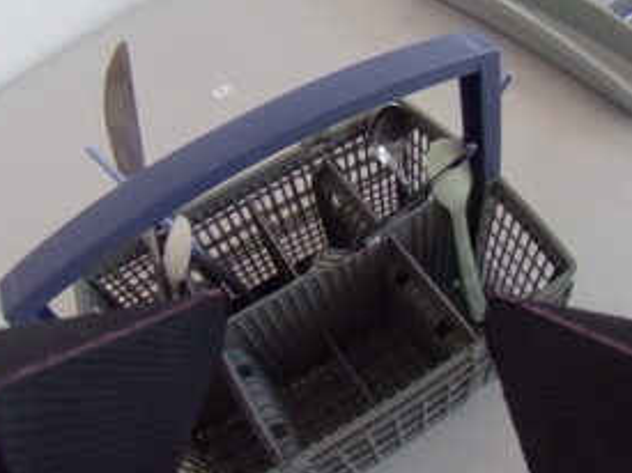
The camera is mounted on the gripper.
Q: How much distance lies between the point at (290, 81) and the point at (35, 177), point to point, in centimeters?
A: 29.1 cm
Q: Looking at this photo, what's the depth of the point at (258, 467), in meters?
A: 0.308 m
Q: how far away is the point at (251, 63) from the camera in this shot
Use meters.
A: 0.533 m
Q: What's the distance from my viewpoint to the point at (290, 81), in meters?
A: 0.506 m
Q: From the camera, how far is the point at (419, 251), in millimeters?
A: 287 mm
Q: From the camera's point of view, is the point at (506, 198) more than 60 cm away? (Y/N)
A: N
